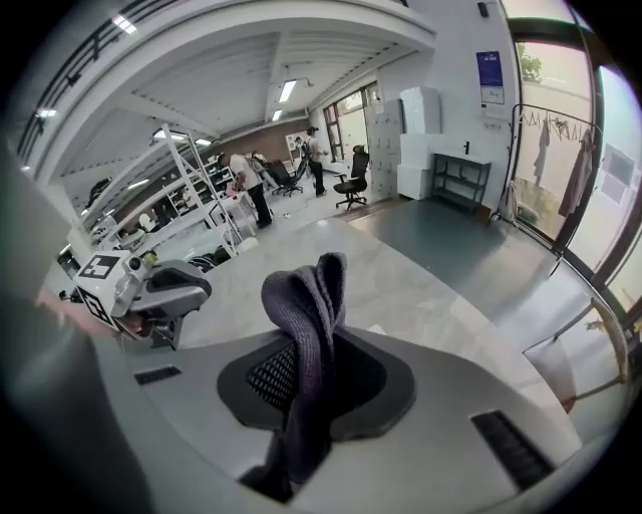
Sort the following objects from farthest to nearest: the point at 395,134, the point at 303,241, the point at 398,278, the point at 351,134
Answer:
1. the point at 351,134
2. the point at 395,134
3. the point at 303,241
4. the point at 398,278

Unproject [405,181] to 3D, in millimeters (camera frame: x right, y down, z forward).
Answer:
(1277, -1119, 2063)

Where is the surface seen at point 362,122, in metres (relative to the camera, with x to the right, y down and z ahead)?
(0.988, -3.264, 3.064)

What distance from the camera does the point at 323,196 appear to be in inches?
140.93

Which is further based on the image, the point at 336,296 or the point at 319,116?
the point at 319,116

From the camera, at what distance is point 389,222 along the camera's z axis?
1770 millimetres

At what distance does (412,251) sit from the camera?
133.7cm

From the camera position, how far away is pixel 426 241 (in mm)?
1387

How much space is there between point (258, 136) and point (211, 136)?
1691 mm

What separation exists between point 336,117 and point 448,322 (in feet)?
18.728

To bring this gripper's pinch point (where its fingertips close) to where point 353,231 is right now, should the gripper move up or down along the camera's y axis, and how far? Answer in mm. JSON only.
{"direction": "up", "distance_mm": 129}

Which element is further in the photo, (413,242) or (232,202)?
(232,202)

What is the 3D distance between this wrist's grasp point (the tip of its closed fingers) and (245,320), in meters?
0.300

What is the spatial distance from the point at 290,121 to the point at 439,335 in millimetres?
6506

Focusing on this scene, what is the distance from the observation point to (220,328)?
1.030ft

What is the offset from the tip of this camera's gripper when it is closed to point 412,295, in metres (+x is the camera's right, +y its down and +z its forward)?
(0.198, 0.037, 0.185)

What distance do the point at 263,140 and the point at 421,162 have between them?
5.421 metres

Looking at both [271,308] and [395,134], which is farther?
[395,134]

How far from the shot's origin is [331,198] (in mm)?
3389

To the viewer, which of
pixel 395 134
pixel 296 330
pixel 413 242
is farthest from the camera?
pixel 395 134

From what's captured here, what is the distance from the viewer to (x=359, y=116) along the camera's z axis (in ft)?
9.960

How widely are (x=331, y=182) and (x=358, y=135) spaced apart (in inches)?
60.53

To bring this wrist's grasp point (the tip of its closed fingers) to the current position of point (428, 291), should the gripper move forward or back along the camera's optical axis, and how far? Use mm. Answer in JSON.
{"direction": "forward", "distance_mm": 182}

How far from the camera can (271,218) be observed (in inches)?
122.27

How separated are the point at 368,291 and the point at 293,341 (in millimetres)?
276

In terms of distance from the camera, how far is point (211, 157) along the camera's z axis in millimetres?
4510

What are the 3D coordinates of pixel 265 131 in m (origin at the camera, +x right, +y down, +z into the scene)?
(-2.072, -4.405, 4.423)
